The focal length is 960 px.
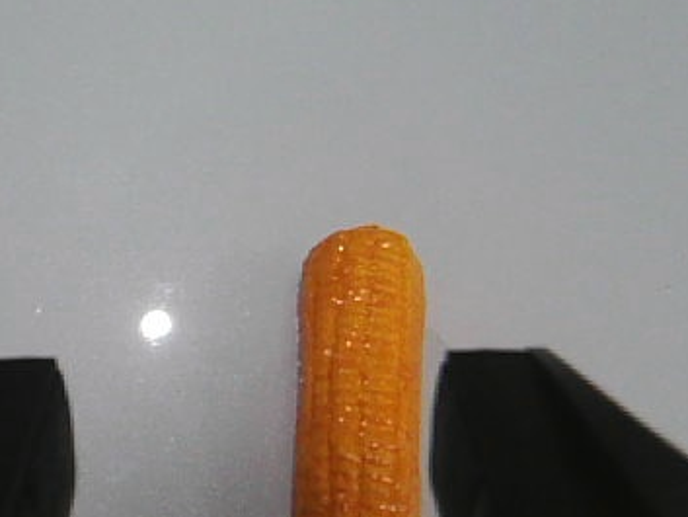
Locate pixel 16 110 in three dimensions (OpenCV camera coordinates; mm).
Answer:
(-157, -71, 445)

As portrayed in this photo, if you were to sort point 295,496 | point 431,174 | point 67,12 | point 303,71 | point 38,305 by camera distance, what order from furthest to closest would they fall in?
point 67,12 → point 303,71 → point 431,174 → point 38,305 → point 295,496

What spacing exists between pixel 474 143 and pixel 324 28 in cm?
10.2

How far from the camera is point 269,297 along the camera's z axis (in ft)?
1.25

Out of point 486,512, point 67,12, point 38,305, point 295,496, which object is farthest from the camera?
point 67,12

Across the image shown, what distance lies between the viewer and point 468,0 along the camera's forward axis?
47.4cm

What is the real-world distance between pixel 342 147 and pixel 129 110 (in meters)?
0.10

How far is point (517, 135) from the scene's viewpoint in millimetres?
423

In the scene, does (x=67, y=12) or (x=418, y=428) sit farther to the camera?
(x=67, y=12)

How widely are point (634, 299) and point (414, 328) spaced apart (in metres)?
0.10

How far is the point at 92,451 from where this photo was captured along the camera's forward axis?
34.6 centimetres

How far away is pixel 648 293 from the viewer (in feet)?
1.24

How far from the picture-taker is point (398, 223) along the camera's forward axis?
39.9 centimetres

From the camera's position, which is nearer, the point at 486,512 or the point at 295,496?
the point at 486,512

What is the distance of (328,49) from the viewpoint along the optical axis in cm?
45.9

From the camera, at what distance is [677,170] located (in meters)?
0.41

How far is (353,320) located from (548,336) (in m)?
0.09

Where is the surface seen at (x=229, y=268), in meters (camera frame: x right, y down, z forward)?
(-0.047, 0.004, 0.389)

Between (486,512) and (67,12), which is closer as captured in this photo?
(486,512)

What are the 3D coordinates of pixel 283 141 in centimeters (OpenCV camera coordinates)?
(-2.7, -5.2, 42.7)

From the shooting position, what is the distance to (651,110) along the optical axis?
16.84 inches

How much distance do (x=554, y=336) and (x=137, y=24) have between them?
258mm

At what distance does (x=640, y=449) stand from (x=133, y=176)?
35.1cm
